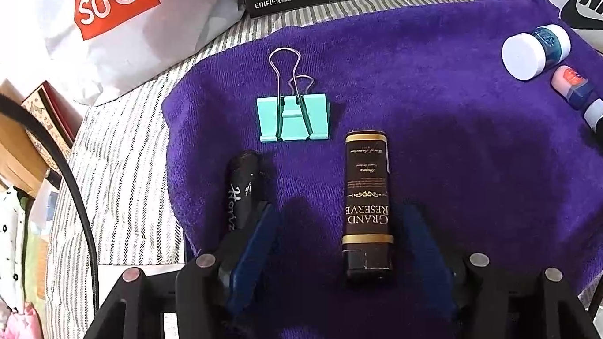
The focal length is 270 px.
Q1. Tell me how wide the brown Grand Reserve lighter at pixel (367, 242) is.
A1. roughly 0.020 metres

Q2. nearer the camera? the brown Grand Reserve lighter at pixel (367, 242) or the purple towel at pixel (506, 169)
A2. the brown Grand Reserve lighter

